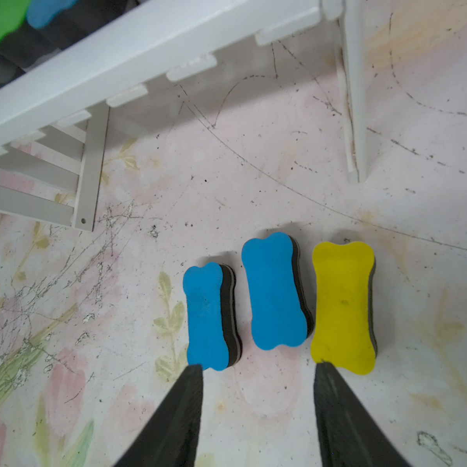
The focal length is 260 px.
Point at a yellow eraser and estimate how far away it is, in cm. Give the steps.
Location: (343, 344)
Endpoints: (316, 308), (371, 308)
Span in pixels = 371 − 316 = 55 px
True span ≈ 3.2 cm
Depth = focal length × true span / span in pixels = 260 × 3.2 / 55 = 15.1 cm
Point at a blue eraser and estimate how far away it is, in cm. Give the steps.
Location: (281, 316)
Endpoints: (249, 294), (301, 287)
Span in pixels = √((301 − 249)² + (294 − 287)²) = 52 px
True span ≈ 3.6 cm
Depth = focal length × true span / span in pixels = 260 × 3.6 / 52 = 18.0 cm
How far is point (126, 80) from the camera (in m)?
0.093
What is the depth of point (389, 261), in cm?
17.0
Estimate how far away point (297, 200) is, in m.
0.204
